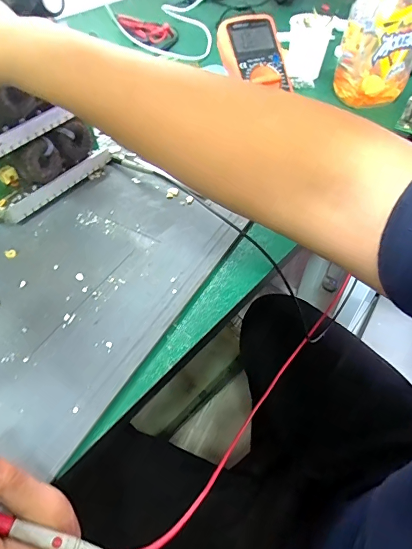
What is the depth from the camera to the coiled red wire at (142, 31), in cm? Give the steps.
Edge pixels: (117, 22), (176, 33)
True size across the line of sight ≈ 12.2 cm
Size in pixels = √((176 − 117)² + (33 − 22)²) = 60 px
Focal length ≈ 390 px
Depth = focal length × true size / size in pixels = 390 × 12.2 / 60 = 79.3 cm
